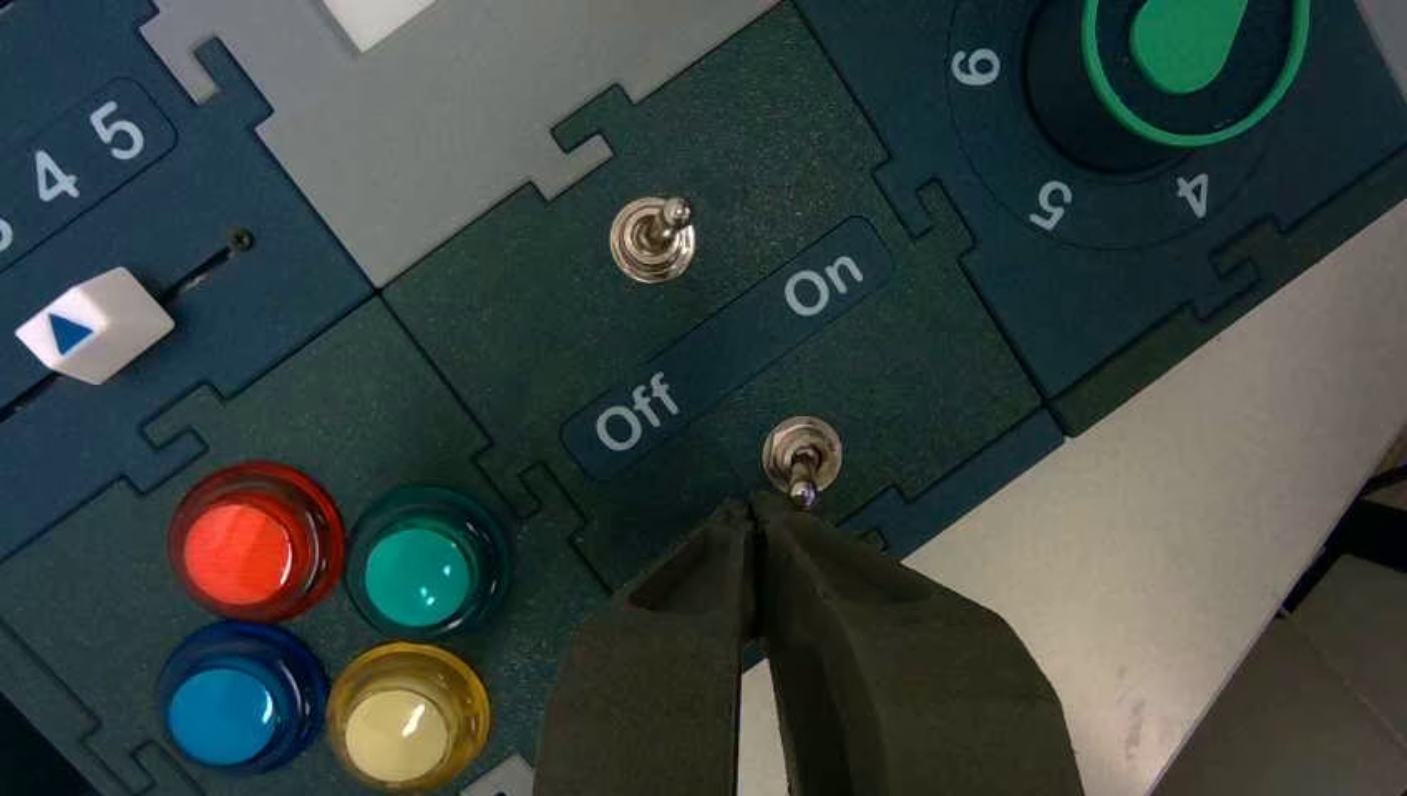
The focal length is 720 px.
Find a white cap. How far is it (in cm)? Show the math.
Pixel: (90, 322)
Edge pixels: (67, 292), (125, 366)
Size in pixels = √((125 - 67)² + (366 - 292)²) = 94 px
Physical size ≈ 1.5 cm
Distance = focal length × physical size / size in pixels = 720 × 1.5 / 94 = 11.5 cm
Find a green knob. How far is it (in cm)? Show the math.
Pixel: (1187, 48)
Edge pixels: (1130, 48), (1231, 48)
Size in pixels = 1231 - 1130 = 101 px
Physical size ≈ 1.9 cm
Distance = focal length × physical size / size in pixels = 720 × 1.9 / 101 = 13.5 cm
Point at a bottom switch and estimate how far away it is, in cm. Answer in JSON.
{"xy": [800, 456], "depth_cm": 15.1}
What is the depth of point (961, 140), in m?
0.15
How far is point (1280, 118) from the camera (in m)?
0.15
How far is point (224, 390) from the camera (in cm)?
14.0
